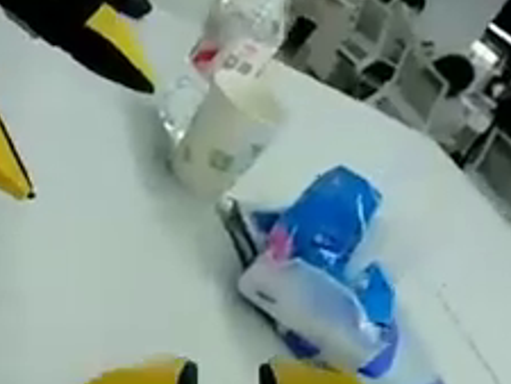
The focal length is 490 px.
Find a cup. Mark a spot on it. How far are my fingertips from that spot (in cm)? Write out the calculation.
Where the fingertips would meet: pixel (257, 347), depth ≈ 12.8 cm
Cup: pixel (237, 119), depth ≈ 34.6 cm
Ahead = object depth - fingertip depth = 34.6 - 12.8 = 21.8 cm
Right of the fingertips ≈ 0.3 cm
Down from the fingertips ≈ -7.7 cm
Distance = √(ahead² + right² + down²) = √(21.8² + 0.3² + (-7.7)²) = 23.1 cm
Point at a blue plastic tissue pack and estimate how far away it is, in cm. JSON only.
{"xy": [334, 310], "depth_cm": 27.7}
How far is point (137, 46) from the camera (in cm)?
24.0
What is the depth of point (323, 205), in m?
0.324
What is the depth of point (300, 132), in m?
0.646
